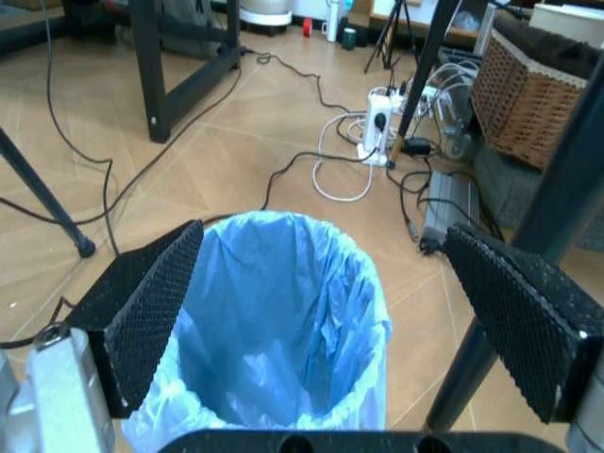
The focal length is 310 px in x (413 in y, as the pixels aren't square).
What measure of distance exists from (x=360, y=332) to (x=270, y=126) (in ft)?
3.046

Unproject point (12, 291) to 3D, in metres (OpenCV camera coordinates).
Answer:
(-0.553, 0.094, 0.574)

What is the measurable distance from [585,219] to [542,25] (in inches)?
46.08

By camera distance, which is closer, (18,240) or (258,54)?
(18,240)

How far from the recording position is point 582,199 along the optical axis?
24.8 cm

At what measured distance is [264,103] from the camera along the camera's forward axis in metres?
1.290

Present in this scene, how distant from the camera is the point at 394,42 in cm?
208.8

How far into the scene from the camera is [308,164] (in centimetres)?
99.1

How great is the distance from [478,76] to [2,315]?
4.590 feet

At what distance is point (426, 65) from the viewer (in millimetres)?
856

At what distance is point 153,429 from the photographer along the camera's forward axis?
22.5 centimetres

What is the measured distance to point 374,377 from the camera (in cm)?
25.5

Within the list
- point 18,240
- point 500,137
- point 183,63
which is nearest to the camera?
point 18,240

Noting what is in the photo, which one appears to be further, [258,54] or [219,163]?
[258,54]

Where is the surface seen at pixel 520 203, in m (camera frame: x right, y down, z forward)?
(0.604, -0.047, 0.836)

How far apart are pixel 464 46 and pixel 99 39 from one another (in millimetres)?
2198

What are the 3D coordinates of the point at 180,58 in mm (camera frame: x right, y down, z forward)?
(-627, -654, 1569)

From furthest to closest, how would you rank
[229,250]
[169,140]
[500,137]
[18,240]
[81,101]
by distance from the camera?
1. [81,101]
2. [169,140]
3. [500,137]
4. [18,240]
5. [229,250]

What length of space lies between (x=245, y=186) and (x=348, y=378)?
62.7 centimetres

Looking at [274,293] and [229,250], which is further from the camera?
[274,293]

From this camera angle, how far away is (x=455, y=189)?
0.884 m

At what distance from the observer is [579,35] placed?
1033 mm

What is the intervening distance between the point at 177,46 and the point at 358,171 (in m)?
1.164
